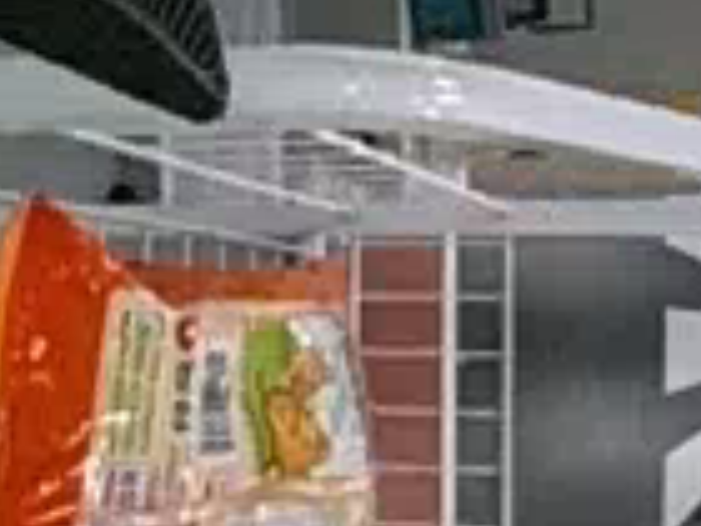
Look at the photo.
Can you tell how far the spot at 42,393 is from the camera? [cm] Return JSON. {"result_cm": 30.9}
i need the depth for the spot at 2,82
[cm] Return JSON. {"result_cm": 28.4}
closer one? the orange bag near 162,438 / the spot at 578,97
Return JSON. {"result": "spot at 578,97"}
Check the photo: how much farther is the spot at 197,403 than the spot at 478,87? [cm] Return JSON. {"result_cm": 8.2}
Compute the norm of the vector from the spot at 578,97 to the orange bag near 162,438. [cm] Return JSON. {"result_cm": 15.2}
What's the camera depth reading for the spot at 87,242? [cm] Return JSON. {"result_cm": 31.8}
